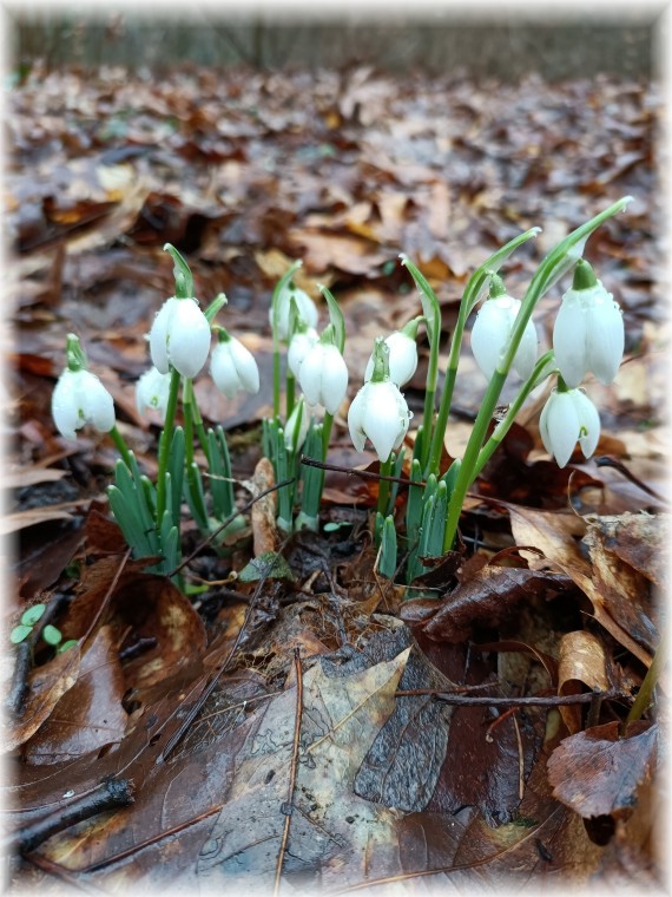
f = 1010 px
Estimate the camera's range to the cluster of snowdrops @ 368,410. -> approximately 28.4 cm
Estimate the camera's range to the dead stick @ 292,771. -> approximately 25.7 cm
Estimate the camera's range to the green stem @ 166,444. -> approximately 31.7 cm
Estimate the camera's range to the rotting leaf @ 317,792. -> approximately 25.5 cm
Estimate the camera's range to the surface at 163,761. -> approximately 27.1 cm
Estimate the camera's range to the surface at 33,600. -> approximately 33.8 cm
